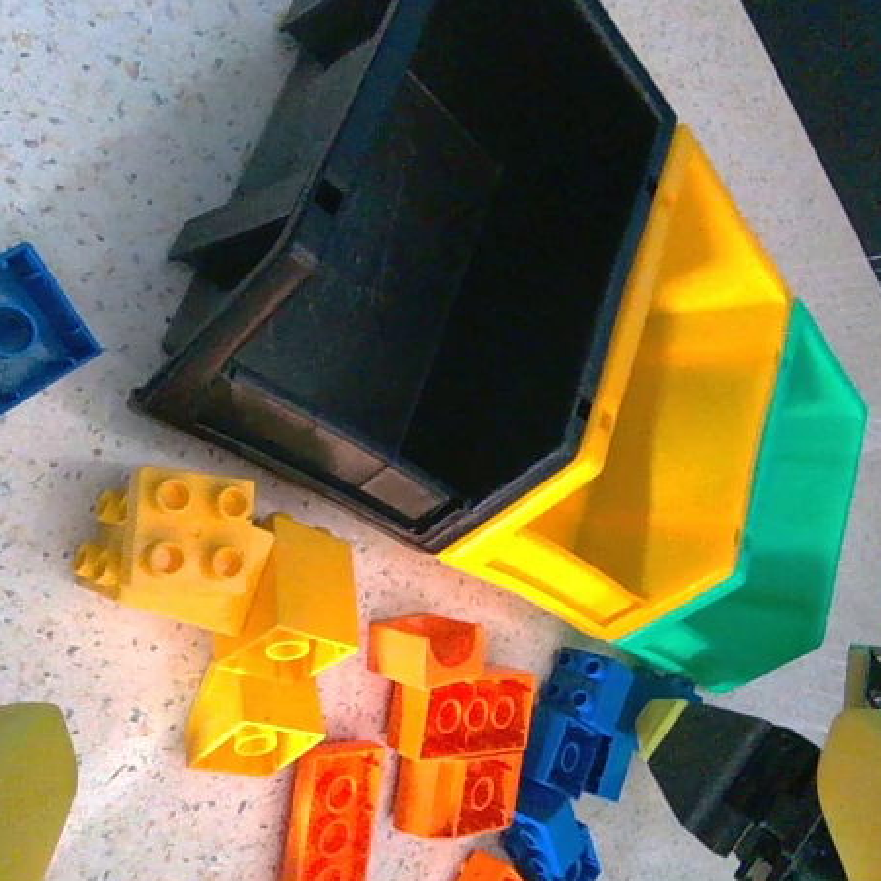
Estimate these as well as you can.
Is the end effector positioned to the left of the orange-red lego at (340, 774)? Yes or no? No.
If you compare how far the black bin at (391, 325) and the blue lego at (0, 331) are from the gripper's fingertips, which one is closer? The blue lego.
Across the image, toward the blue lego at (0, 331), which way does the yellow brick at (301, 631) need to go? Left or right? Left.
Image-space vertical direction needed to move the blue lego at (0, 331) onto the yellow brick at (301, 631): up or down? Down.
